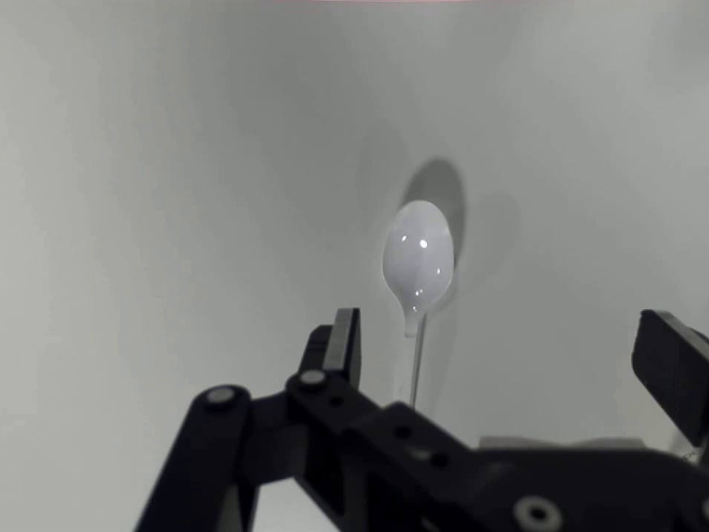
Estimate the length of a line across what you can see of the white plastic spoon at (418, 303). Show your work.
Real span ≈ 9.3 cm
Endpoints: (418, 200), (418, 377)
Apparent span = 377 - 200 = 177 px
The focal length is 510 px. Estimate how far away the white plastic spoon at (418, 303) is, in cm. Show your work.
Depth = focal length * real span / apparent span = 510 * 9.3 / 177 = 26.8 cm
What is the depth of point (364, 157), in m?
0.26
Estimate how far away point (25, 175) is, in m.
0.28
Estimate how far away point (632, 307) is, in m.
0.25
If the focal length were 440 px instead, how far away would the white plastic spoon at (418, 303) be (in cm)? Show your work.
Depth = focal length * real span / apparent span = 440 * 9.3 / 177 = 23.1 cm
